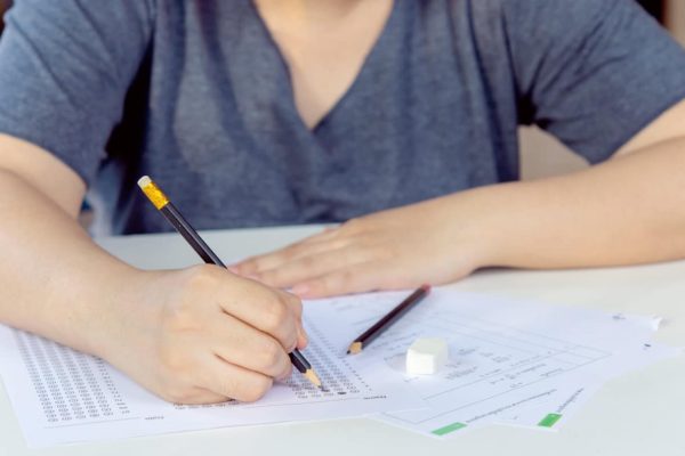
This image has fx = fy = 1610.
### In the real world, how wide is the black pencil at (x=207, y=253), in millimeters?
7 millimeters

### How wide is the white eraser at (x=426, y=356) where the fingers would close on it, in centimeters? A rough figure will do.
2 centimeters

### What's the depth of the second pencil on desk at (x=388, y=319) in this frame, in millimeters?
1002 millimeters

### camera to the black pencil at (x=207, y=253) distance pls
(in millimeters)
935 millimeters

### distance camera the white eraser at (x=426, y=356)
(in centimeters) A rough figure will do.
92 centimeters

